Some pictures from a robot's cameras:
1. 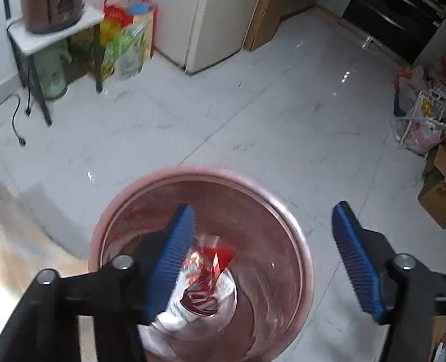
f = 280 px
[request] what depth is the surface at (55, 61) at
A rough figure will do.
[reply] about 1.04 meters
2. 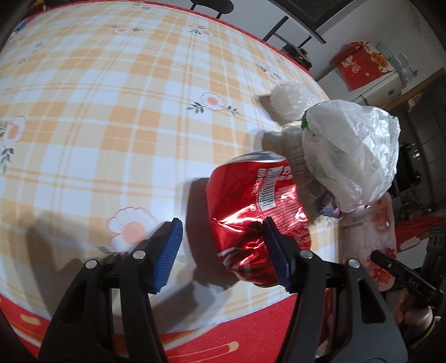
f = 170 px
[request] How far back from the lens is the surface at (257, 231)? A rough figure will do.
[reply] about 0.12 meters
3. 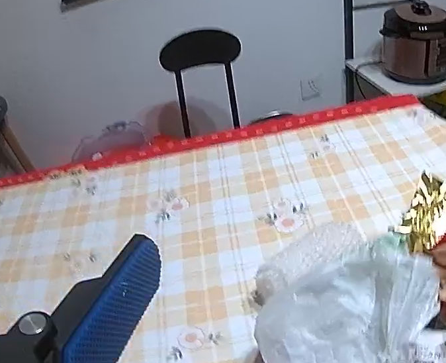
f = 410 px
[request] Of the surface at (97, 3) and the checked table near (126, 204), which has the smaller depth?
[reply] the checked table near (126, 204)
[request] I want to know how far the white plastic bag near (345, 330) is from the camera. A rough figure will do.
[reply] about 0.29 meters
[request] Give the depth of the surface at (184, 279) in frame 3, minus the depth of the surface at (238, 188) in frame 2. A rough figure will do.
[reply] 0.40 meters
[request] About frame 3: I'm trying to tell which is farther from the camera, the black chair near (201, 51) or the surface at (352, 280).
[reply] the black chair near (201, 51)
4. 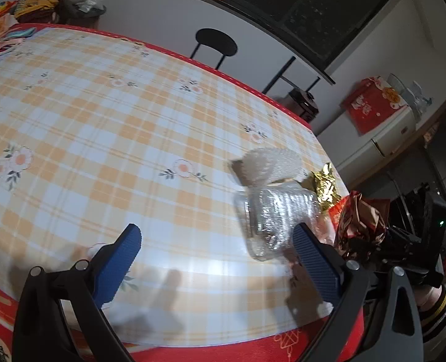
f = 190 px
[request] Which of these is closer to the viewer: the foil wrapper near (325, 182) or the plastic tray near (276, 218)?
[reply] the plastic tray
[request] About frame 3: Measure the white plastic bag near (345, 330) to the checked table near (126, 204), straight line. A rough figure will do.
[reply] about 0.45 meters
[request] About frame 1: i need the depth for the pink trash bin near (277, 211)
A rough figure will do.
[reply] about 0.35 meters
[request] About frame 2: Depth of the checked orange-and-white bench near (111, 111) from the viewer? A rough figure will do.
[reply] about 0.13 meters
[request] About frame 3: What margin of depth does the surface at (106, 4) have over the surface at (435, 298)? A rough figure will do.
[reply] about 1.00 meters
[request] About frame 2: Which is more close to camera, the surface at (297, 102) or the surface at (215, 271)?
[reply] the surface at (215, 271)
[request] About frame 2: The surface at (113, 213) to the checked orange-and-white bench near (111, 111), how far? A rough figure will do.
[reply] about 0.09 meters
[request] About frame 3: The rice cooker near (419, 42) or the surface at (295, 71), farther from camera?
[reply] the surface at (295, 71)
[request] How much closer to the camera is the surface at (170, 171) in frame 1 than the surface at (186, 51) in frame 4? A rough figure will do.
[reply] 0.72 meters
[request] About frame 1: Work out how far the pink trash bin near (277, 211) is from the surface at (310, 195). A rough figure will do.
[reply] about 0.94 meters
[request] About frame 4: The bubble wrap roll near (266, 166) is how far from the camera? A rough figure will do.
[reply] about 0.28 meters
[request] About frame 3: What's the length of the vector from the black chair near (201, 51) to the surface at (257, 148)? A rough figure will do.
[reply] about 0.58 meters
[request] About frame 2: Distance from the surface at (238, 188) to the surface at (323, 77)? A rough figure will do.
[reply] about 1.99 meters
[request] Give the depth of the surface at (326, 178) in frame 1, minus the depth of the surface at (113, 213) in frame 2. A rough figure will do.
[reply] 1.20 meters
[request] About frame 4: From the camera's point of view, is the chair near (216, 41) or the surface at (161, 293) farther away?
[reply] the chair near (216, 41)
